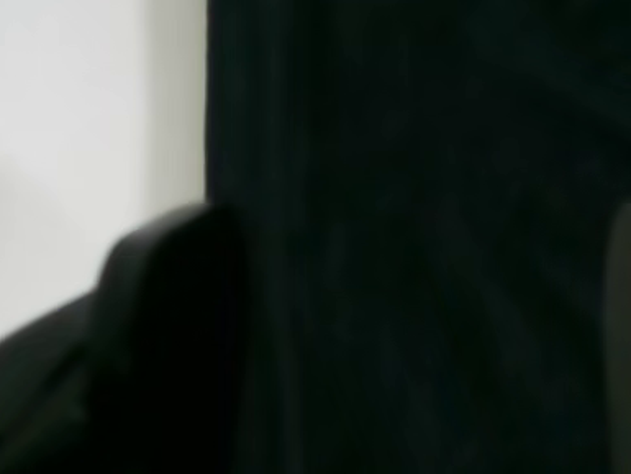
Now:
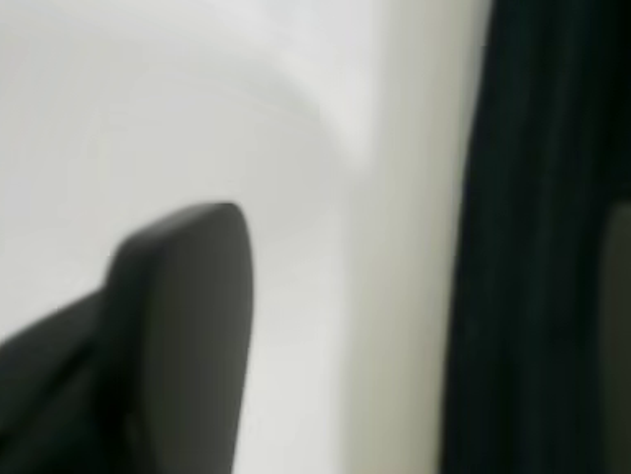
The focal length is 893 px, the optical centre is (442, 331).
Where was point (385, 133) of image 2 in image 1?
[151, 138]
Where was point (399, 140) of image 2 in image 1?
[161, 140]
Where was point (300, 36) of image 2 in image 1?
[80, 82]
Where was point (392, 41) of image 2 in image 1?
[147, 74]
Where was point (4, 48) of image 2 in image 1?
out of view
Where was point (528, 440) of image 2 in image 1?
[289, 340]
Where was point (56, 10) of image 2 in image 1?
out of view
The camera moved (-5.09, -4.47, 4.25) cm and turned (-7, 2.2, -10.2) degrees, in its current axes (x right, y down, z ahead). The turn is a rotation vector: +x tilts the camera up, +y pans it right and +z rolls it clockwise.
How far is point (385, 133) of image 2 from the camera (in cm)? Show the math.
In image 1: (151, 138)
Lens distortion: small
With the camera's turn undone = (151, 138) rotated by (7, -2.2, 10.2) degrees = (152, -38)
Shift in x = 152 − 385 = -233 px
Pixels from centre = 152 − 442 = -290 px
Depth = (focal length × move right − pixels from centre × move ahead) ÷ shift = (893 × (-5.09) − (-290) × 4.25) ÷ (-233) = (-4545.37 − (-1232.5)) ÷ (-233) = -3312.87 ÷ (-233) = 14.2 cm
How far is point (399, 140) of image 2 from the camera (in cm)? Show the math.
In image 1: (161, 140)
Lens distortion: small
With the camera's turn undone = (161, 140) rotated by (7, -2.2, 10.2) degrees = (162, -34)
Shift in x = 162 − 399 = -237 px
Pixels from centre = 162 − 442 = -280 px
Depth = (focal length × move right − pixels from centre × move ahead) ÷ shift = (893 × (-5.09) − (-280) × 4.25) ÷ (-237) = (-4545.37 − (-1190)) ÷ (-237) = -3355.37 ÷ (-237) = 14.2 cm
